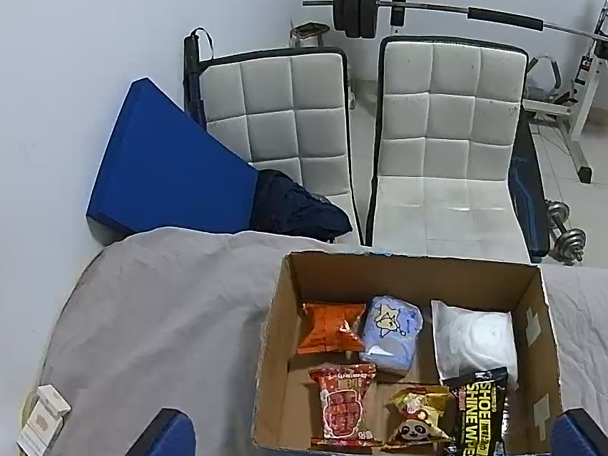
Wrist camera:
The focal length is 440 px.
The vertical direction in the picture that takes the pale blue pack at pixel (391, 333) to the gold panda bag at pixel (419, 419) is down.
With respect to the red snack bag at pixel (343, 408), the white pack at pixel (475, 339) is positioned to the right in the frame.
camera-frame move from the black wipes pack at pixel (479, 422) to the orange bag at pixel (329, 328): 0.183 metres to the left, 0.111 metres up and 0.051 metres forward
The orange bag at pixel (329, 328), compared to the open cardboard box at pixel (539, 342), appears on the left side in the image.
